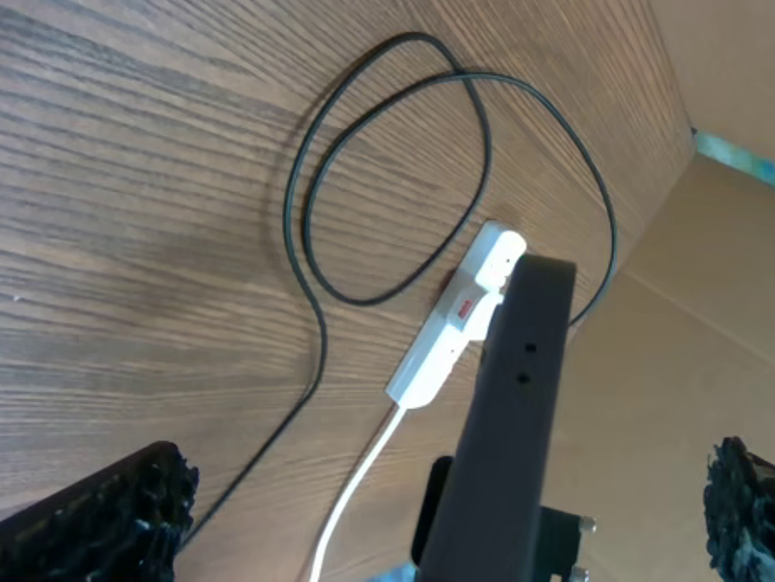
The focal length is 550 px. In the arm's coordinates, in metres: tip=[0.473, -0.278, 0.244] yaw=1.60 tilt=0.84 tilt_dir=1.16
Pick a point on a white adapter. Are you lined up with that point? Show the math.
White adapter: at (458, 322)
Where the gripper would land if it went straight down: (24, 57)
Gap right in the picture ≈ 0.206 m
Gap up in the picture ≈ -0.290 m
Picture right, in the arm's axes = (cos(yaw), sin(yaw)) = (cos(1.60), sin(1.60)) = (-0.029, 1.000)
Picture up, in the arm's axes = (-sin(yaw), cos(yaw)) = (-1.000, -0.029)
Move = gap right × picture right + gap up × picture up = 0.206 × (-0.029, 1.000) + (-0.290) × (-1.000, -0.029) = (0.284, 0.214) m
Goal = tip + move = (0.473, -0.278) + (0.284, 0.214) = (0.757, -0.064) m
Length of the move = √(0.284² + 0.214²) = 0.356 m
Lined up (within 0.02 m)? 0.356 ≥ 0.02, so no
